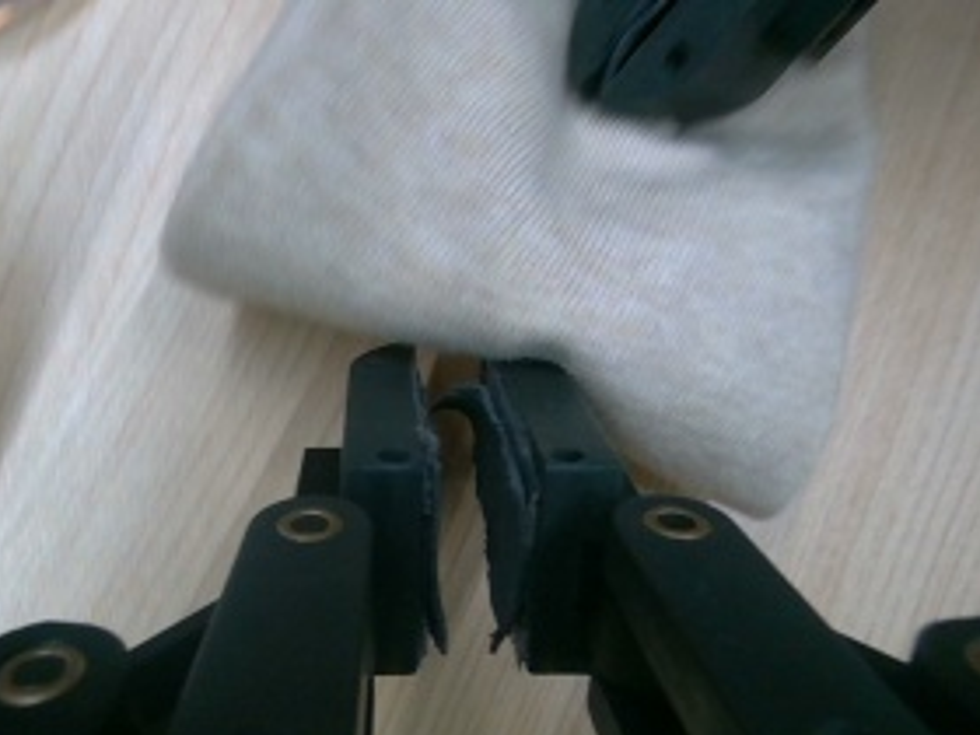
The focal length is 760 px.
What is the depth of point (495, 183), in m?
0.076
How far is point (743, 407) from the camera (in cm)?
8.2
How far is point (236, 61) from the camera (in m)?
0.121
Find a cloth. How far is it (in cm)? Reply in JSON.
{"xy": [418, 201], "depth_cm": 7.6}
